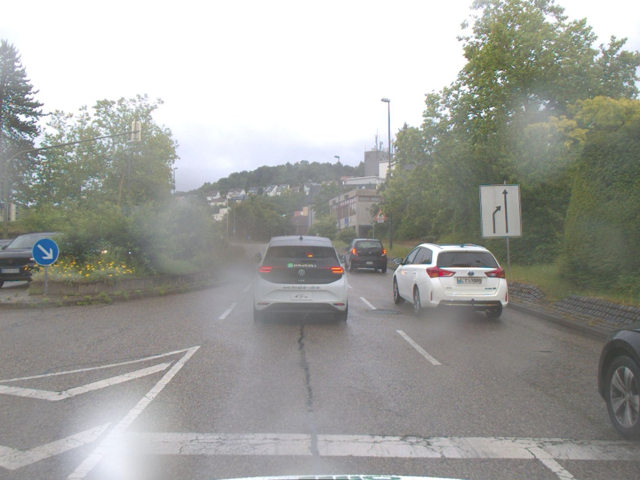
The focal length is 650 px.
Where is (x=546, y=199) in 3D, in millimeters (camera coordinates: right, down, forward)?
(7527, -1287, 21486)

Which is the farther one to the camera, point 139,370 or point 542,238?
point 542,238

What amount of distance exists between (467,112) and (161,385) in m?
33.8

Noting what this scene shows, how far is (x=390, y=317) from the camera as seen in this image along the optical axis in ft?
42.5

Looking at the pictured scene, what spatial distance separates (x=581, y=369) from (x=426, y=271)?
5.06 m

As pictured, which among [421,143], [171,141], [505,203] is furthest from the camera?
[171,141]

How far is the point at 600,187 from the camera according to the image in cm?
1475

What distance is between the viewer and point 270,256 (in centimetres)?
1130

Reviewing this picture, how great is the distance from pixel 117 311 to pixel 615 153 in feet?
37.2

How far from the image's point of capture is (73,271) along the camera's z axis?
15036mm

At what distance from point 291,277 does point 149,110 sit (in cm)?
5609

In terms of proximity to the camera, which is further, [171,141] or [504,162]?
[171,141]

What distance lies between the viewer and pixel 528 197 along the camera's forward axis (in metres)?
21.5

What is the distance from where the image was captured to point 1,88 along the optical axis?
5682 centimetres

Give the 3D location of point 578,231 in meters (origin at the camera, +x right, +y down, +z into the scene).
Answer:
(6.10, -0.20, 15.28)

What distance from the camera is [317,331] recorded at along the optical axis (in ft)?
36.0

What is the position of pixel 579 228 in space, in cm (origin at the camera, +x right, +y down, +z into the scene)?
(610, -26, 1524)

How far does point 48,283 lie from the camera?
1462 centimetres

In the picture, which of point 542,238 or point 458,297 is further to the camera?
point 542,238

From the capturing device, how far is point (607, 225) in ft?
45.9

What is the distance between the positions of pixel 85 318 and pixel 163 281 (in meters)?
5.26

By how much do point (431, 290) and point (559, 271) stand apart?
659 centimetres

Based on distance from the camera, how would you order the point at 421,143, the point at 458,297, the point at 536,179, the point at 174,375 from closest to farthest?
1. the point at 174,375
2. the point at 458,297
3. the point at 536,179
4. the point at 421,143
